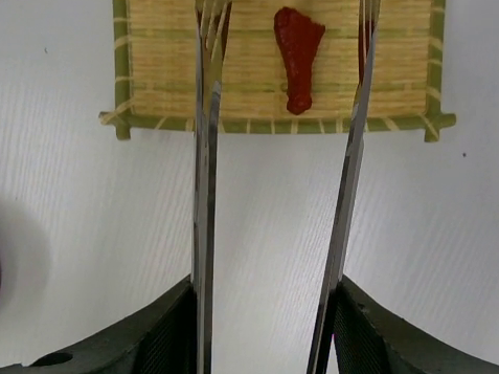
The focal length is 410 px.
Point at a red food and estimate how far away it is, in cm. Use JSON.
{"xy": [299, 35], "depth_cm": 24.9}
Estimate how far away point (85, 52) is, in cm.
27.5
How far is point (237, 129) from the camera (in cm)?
27.2
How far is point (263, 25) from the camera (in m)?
0.265
